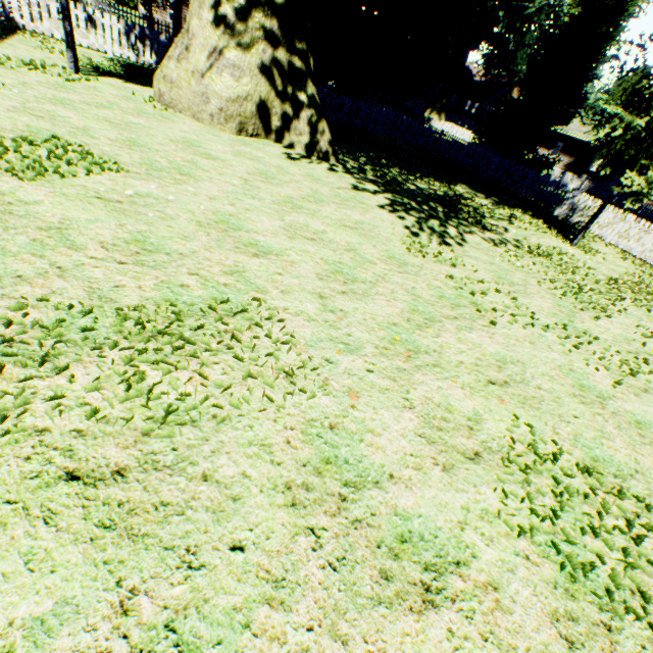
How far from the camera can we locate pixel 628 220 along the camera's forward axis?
539 inches

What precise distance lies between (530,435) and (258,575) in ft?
9.73

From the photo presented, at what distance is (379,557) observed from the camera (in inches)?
82.6

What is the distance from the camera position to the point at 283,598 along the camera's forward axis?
180 centimetres

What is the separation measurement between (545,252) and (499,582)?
33.1 ft

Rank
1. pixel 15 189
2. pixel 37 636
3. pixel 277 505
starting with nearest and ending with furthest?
pixel 37 636, pixel 277 505, pixel 15 189

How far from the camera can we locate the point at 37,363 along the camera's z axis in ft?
7.72

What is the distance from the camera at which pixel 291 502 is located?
7.20ft

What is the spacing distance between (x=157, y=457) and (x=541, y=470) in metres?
3.27

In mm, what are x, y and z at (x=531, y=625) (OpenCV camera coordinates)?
(1289, 1886, 2057)

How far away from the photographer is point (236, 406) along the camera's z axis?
2.61 m

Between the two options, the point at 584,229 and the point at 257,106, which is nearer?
the point at 257,106

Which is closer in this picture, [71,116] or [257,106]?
[71,116]

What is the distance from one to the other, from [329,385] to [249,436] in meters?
0.92

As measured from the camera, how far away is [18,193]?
4000mm

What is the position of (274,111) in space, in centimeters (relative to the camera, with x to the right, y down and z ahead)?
(-152, -633, 962)

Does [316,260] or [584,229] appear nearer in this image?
[316,260]

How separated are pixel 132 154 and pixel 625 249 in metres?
19.2

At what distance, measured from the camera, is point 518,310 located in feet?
19.1

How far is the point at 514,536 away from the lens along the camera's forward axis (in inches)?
98.0

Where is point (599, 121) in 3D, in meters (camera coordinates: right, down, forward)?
(8.38, -6.28, 10.02)

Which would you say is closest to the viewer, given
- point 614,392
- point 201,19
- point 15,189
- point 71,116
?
point 15,189

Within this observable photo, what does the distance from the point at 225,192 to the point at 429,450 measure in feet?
17.9
